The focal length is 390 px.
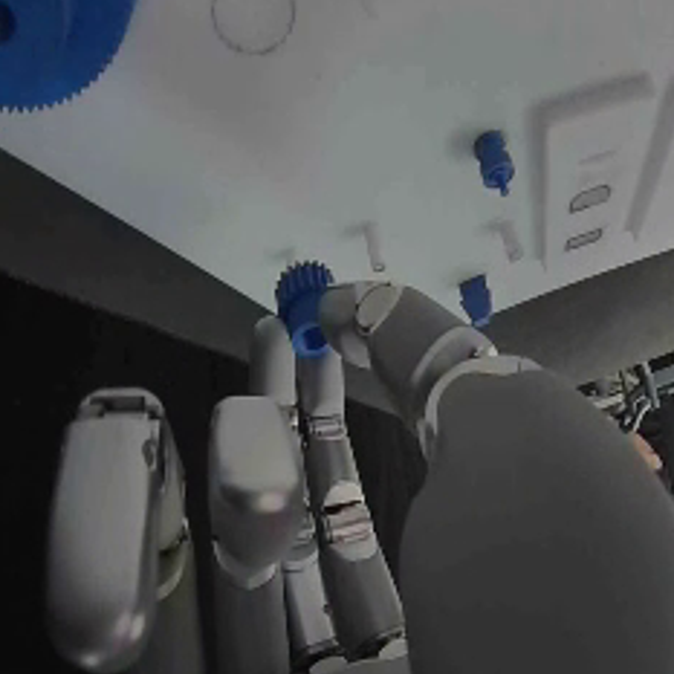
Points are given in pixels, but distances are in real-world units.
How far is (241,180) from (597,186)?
0.524 feet

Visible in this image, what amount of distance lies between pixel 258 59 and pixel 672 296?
422mm

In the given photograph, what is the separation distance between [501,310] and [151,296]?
0.25 meters

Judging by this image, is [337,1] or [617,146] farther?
[617,146]

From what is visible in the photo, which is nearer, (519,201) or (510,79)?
(510,79)

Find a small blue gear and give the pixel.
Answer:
[302,293]

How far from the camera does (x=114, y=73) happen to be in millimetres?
96

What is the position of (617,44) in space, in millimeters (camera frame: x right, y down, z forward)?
(91, -88, 102)

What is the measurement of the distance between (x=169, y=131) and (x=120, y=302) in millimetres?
97

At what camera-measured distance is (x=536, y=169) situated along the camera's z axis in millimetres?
154

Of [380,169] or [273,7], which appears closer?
[273,7]

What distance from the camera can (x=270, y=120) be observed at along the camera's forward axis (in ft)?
0.41

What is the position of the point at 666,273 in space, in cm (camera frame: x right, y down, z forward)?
(28.9, -6.0, 26.9)

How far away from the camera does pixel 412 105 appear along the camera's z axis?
126 millimetres

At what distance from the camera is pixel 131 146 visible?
0.386ft

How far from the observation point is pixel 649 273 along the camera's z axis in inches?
10.53

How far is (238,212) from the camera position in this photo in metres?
0.15

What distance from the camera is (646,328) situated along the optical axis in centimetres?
38.6
